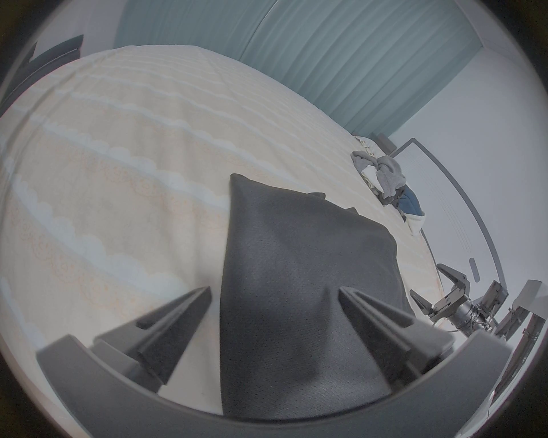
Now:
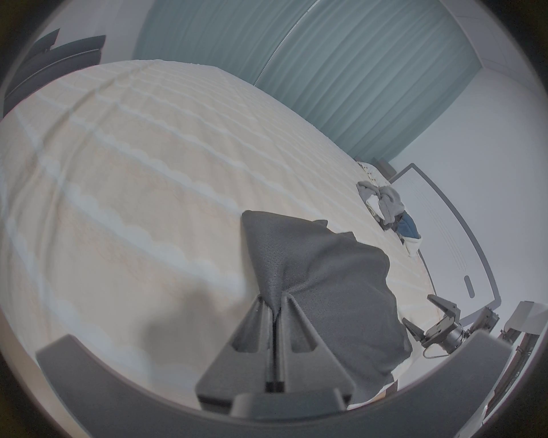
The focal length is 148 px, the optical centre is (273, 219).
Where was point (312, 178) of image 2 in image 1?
[289, 139]
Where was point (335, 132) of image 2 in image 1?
[328, 106]
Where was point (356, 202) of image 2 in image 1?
[351, 173]
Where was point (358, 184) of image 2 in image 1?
[352, 154]
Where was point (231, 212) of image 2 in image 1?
[144, 175]
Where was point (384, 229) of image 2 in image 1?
[384, 204]
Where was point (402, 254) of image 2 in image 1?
[404, 233]
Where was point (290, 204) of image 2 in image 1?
[245, 164]
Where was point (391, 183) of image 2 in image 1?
[391, 159]
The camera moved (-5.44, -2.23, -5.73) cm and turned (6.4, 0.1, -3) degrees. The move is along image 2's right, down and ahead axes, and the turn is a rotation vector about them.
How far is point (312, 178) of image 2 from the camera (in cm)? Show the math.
Same point in image 1: (289, 139)
Lens distortion: too large to triangulate
Depth: about 32.8 cm
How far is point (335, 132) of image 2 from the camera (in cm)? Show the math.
Same point in image 1: (328, 106)
Lens distortion: too large to triangulate
Depth: about 134.3 cm
